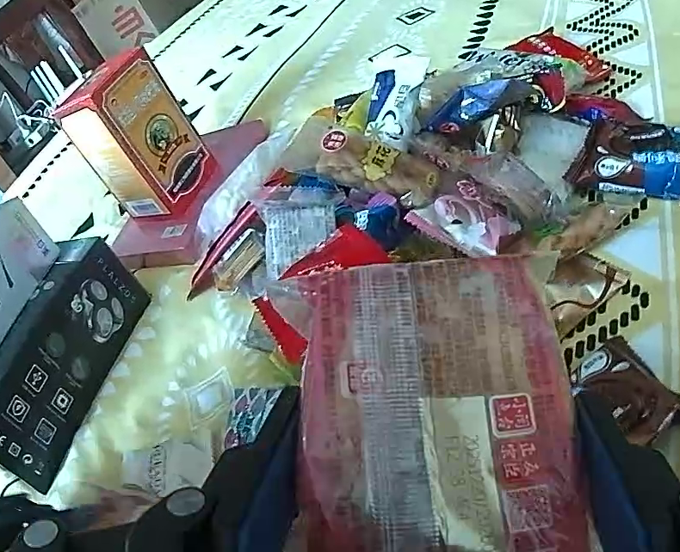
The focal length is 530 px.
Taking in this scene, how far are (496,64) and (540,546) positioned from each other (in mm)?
349

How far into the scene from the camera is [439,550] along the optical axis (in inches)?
3.36

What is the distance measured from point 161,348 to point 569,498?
0.338 metres

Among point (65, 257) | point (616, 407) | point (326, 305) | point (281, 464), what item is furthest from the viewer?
point (65, 257)

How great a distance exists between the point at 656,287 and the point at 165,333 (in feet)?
1.084

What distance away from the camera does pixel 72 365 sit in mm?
360

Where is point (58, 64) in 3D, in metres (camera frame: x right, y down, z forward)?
(-1.069, -0.741, 1.626)

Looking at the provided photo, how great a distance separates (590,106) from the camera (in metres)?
0.326

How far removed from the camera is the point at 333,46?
611 mm

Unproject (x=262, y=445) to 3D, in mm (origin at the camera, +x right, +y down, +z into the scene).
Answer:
(-15, 32, 96)

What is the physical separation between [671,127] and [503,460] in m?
0.299

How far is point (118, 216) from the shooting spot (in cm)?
56.4

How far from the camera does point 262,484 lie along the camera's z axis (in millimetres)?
84

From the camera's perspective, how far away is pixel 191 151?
47.6 centimetres

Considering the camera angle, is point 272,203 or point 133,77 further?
point 133,77

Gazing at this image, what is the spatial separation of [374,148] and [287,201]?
0.059 meters

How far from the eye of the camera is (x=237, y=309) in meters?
0.367

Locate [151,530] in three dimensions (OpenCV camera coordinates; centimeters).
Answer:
(-3.0, 3.8, 7.0)

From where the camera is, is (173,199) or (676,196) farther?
(173,199)

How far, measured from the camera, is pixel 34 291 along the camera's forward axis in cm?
36.8

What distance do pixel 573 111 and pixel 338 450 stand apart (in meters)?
0.318

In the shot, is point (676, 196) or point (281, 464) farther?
point (676, 196)

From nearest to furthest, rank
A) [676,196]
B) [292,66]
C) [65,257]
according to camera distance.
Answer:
[676,196], [65,257], [292,66]
